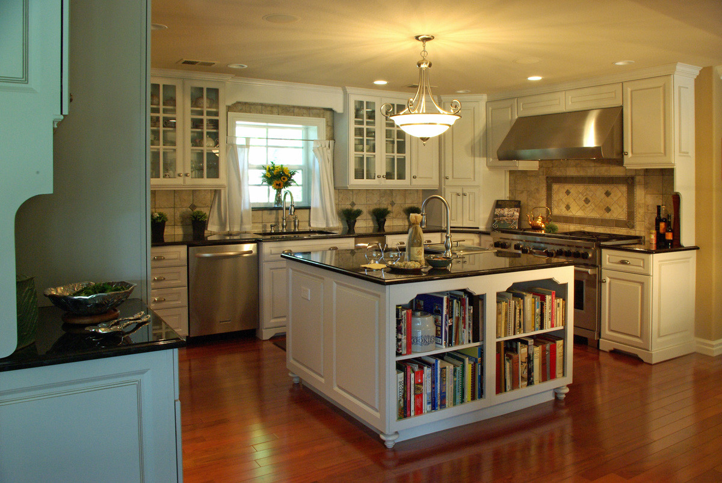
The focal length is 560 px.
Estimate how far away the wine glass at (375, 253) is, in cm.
374.5
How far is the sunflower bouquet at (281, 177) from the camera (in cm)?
560.9
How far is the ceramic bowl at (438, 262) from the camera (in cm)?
331.8
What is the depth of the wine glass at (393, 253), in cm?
370.5
